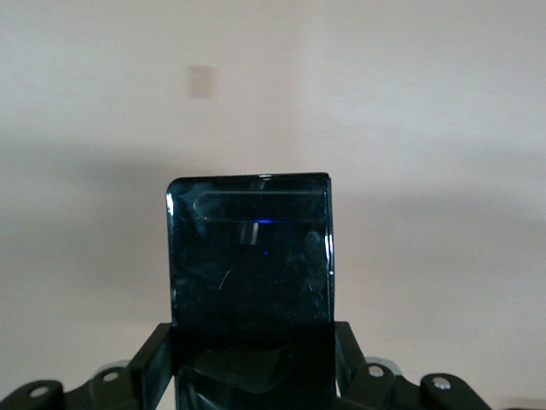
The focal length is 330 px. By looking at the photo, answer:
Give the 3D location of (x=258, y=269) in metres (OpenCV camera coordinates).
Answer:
(-0.007, 0.025, 0.138)

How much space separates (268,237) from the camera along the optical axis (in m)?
0.138

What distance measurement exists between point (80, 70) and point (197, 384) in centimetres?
29.9

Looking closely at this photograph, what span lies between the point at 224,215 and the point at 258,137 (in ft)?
0.680

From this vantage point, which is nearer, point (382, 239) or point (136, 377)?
point (136, 377)

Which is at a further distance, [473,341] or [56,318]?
[473,341]

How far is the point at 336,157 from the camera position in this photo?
0.344 metres

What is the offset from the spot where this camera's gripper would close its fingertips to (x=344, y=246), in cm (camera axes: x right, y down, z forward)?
(8.6, -2.0, 20.2)

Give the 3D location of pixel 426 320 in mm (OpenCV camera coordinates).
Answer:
(182, 136, 398)

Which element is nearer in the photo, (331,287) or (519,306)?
(331,287)

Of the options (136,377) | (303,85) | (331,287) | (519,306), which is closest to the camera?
(136,377)

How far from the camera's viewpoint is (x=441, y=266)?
38.4 cm

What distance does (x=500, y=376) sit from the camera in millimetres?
428

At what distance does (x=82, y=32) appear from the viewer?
0.296m

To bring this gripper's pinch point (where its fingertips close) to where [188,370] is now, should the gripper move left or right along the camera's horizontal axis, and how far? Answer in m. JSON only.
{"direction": "left", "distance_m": 0.027}

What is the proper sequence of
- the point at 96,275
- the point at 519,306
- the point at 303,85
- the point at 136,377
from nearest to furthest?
the point at 136,377 < the point at 303,85 < the point at 96,275 < the point at 519,306

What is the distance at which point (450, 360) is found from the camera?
41.5cm

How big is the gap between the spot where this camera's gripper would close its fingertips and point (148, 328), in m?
0.251

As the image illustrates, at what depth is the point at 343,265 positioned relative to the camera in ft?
1.219

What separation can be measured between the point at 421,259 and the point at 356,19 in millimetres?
265

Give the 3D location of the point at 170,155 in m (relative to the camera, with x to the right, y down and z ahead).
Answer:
(-0.105, -0.052, 0.328)

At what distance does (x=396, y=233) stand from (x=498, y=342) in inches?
8.26

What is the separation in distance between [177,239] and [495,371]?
47.7 cm

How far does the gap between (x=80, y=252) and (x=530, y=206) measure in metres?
0.499

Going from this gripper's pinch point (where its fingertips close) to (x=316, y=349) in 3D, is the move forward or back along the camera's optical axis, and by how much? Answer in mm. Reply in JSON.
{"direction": "back", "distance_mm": 26}

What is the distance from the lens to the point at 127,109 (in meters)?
0.315

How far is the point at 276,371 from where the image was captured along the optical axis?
13.8cm
